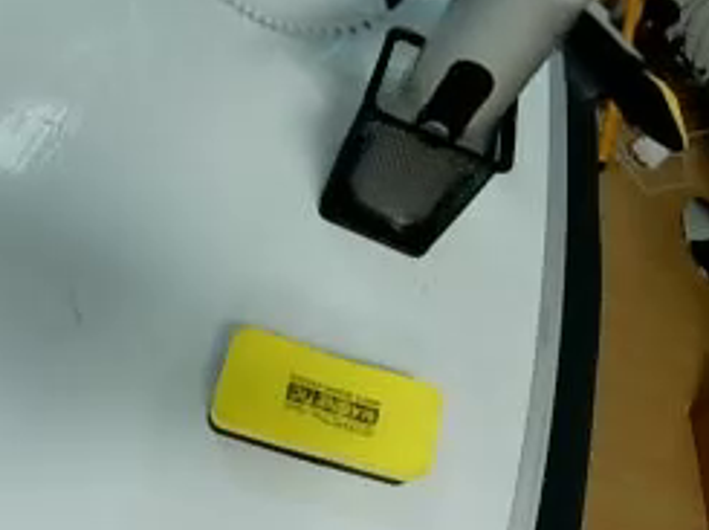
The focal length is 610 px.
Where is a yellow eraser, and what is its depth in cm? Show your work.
Position in the image: (305, 401)
Endpoints: (222, 374), (435, 441)
Span in pixels = √((435 - 222)² + (441 - 374)²) = 223 px
Real span ≈ 10.8 cm
Depth = focal length × real span / span in pixels = 610 × 10.8 / 223 = 29.5 cm
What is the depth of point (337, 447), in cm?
27.9
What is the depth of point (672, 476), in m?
1.291
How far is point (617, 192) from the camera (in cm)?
162.5
